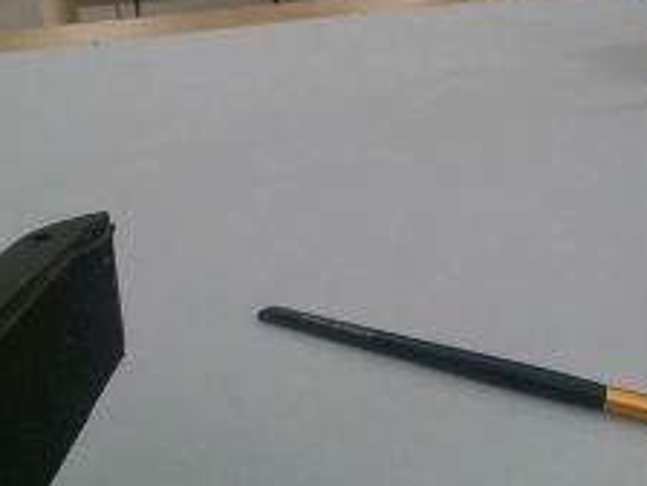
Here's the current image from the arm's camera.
Depth order question: does the point at (73, 377) come after the point at (85, 175) going away from the camera? Yes or no?
=> No.
The point at (382, 30) is how far from the point at (85, 175) in inches? Tell me briefly.
=> It's about 10.2 inches.
Camera-to-point at (636, 53) range in inches? Tell me briefly.
=> Around 17.6 inches.
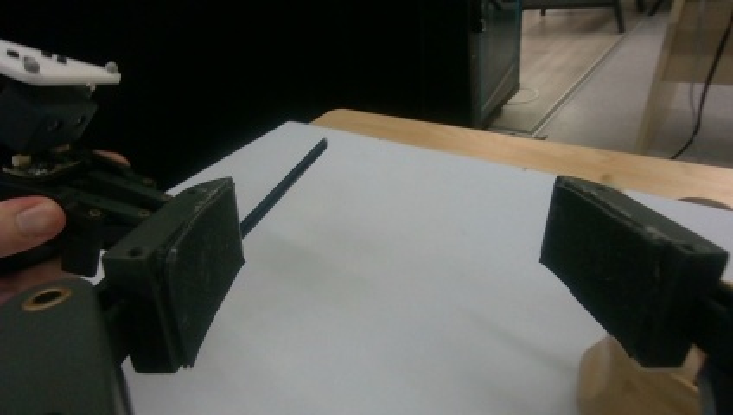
Depth order question: does the point at (573, 242) come after the cup @ (628, 384) going away from the camera? Yes or no?
=> No.
The point at (170, 346) is how far from the cup @ (628, 384) in inches? Tell me briefly.
=> It's about 7.3 inches.
Camera-to-point at (331, 135) range in inches? Tell me briefly.
=> Around 21.9 inches.
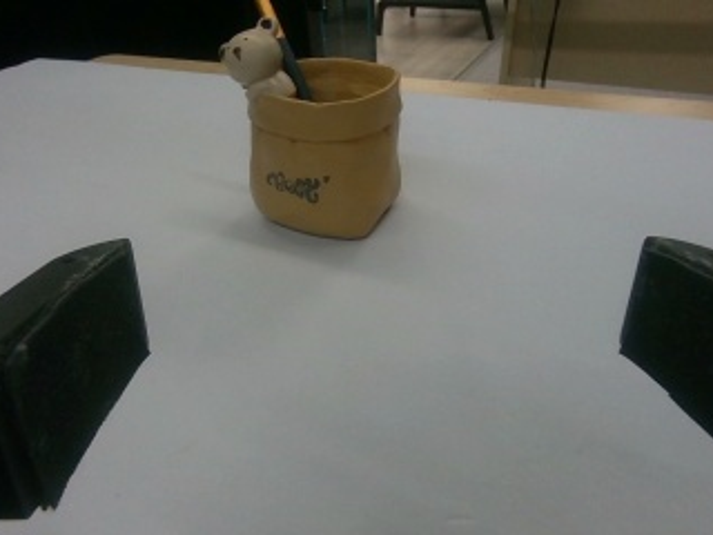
Depth order question: does the point at (96, 163) come after the tan pouch-shaped cup @ (326, 152) going away from the camera? Yes or no?
=> Yes.
The tan pouch-shaped cup @ (326, 152) is how far from the point at (313, 34) in inches? Tell me briefly.
=> It's about 59.0 inches.
Camera-to-point at (313, 34) range in inches? Tell me briefly.
=> Around 61.1 inches.
